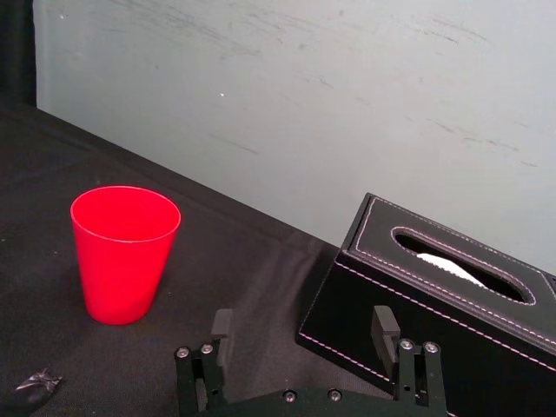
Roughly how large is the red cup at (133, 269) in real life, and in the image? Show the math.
Physical size ≈ 9.3 cm
Opposite edges: (121, 185), (141, 316)
Size in the image = sqrt((141 - 121)^2 + (316 - 185)^2) = 133 px
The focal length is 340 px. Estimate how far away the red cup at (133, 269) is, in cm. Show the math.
Depth = focal length * physical size / size in the image = 340 * 9.3 / 133 = 23.8 cm
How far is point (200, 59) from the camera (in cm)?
67.8
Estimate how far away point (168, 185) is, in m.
0.416
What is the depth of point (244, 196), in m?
0.770
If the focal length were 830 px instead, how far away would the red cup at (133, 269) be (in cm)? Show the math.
Depth = focal length * physical size / size in the image = 830 * 9.3 / 133 = 58.0 cm
